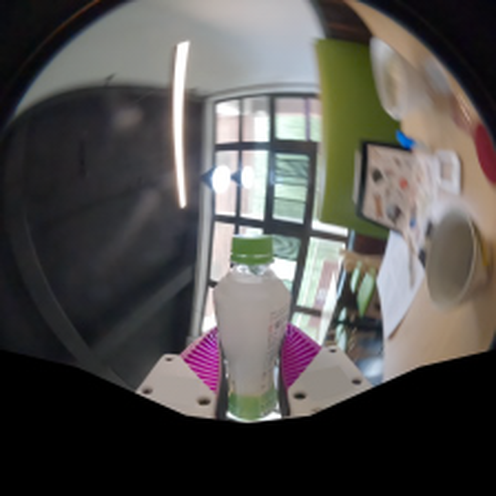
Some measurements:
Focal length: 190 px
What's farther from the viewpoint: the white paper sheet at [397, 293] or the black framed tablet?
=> the black framed tablet
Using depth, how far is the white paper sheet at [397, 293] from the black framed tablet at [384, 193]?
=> 281 mm
